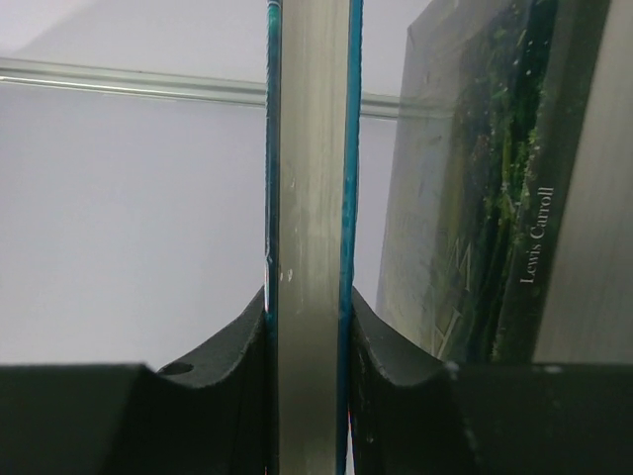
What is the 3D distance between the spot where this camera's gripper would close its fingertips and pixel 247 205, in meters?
0.498

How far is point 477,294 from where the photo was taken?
12.6 cm

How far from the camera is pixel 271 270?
10.0cm

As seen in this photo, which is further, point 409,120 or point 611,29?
point 409,120

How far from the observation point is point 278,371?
0.335ft

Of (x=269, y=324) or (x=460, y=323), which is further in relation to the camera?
(x=460, y=323)

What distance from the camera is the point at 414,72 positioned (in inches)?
8.63

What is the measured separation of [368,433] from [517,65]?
0.347 feet

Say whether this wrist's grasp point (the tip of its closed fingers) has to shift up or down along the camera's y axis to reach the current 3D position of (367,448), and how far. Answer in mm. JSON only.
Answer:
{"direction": "down", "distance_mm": 18}

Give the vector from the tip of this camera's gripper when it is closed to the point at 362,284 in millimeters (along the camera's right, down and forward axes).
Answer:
(81, 56, 494)

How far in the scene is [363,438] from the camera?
78 millimetres

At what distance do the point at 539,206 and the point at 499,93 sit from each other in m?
0.039

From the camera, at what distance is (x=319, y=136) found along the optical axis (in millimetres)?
96

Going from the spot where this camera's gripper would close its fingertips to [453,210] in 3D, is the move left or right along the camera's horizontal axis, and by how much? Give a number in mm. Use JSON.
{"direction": "right", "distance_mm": 55}

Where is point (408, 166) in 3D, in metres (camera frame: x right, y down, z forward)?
(0.052, -0.040, 0.215)

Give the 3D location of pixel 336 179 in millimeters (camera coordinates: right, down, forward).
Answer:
(6, -15, 98)

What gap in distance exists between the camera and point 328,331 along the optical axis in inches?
4.05

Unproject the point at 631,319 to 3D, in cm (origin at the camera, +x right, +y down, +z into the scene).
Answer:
(7.3, 1.9, 8.8)

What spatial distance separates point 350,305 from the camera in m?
0.104

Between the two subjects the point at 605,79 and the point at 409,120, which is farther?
the point at 409,120

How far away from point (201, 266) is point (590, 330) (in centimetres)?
58.7

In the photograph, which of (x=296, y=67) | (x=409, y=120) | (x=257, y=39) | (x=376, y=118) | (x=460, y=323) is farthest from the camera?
(x=376, y=118)

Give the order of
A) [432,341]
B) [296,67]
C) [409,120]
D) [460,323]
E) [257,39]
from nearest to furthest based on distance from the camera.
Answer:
[296,67] → [460,323] → [432,341] → [409,120] → [257,39]

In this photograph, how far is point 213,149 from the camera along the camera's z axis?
0.624 meters

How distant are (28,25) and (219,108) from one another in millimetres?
271

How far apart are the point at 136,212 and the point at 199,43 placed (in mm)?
279

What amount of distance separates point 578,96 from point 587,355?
6.8 cm
